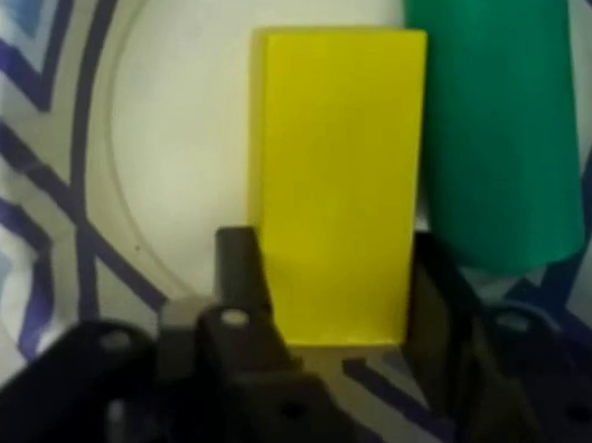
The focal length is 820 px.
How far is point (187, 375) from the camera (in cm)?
12.1
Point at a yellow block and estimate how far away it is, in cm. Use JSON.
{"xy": [339, 76], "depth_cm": 15.0}
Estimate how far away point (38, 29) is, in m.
0.151
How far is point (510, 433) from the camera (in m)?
0.104
